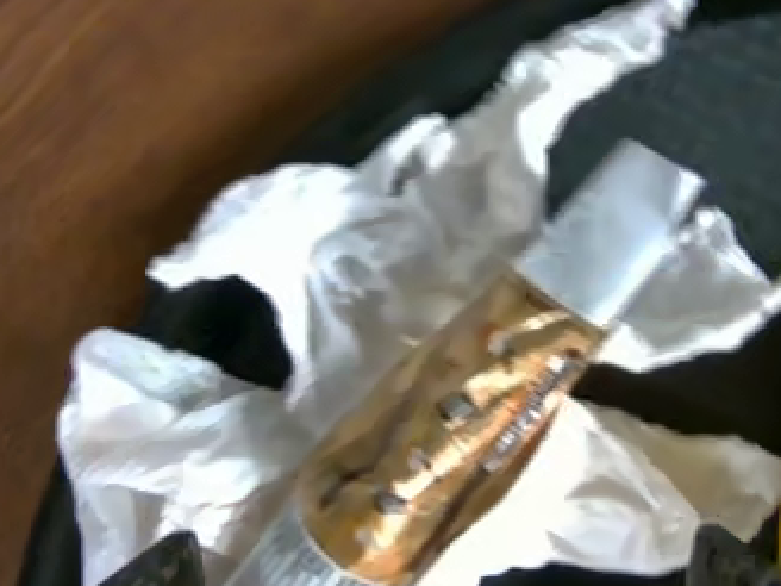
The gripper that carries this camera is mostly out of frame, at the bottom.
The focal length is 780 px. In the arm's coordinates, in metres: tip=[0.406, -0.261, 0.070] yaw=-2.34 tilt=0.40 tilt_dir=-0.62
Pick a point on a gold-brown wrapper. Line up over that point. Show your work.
Gold-brown wrapper: pixel (451, 384)
Spot straight below the gripper: (458, 504)
Offset right in the image ≈ -0.001 m
Offset up in the image ≈ 0.020 m
Image right, in the arm's axes = (cos(yaw), sin(yaw)) = (cos(-2.34), sin(-2.34)) = (-0.696, -0.718)
Image up, in the arm's axes = (-sin(yaw), cos(yaw)) = (0.718, -0.696)
Move = offset right * image right + offset up * image up = -0.001 * (-0.696, -0.718) + 0.020 * (0.718, -0.696) = (0.015, -0.013) m
Target = tip + move = (0.406, -0.261) + (0.015, -0.013) = (0.421, -0.274) m
Distance to move = sqrt(0.015^2 + (-0.013)^2) = 0.01985 m
Lined up before the move (within 0.02 m)? 0.01985 < 0.02, so yes
